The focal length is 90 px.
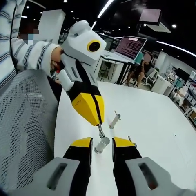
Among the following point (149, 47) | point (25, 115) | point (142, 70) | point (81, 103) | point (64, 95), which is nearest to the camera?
point (81, 103)

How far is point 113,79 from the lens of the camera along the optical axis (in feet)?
7.359

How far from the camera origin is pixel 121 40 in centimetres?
74.7

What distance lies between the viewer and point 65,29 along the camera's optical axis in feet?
12.437

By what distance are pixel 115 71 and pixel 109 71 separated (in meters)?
0.273

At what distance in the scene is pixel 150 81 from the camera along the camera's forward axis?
3087 mm

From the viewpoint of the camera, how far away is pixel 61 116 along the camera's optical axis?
0.883 ft

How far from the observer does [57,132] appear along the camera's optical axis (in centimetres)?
22.0

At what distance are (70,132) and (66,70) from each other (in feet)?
0.611

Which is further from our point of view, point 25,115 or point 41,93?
point 41,93

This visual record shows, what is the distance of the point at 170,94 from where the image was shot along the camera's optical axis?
2.835 metres

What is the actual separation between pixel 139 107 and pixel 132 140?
232 mm

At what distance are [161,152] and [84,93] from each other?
37.0 centimetres

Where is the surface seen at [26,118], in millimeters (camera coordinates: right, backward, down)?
(-174, -155, 48)

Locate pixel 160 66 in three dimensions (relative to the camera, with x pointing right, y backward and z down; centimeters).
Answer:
(404.1, -429.1, -211.2)

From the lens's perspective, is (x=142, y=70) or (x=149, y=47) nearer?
(x=149, y=47)

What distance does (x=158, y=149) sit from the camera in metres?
0.237

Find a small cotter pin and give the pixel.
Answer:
(101, 131)
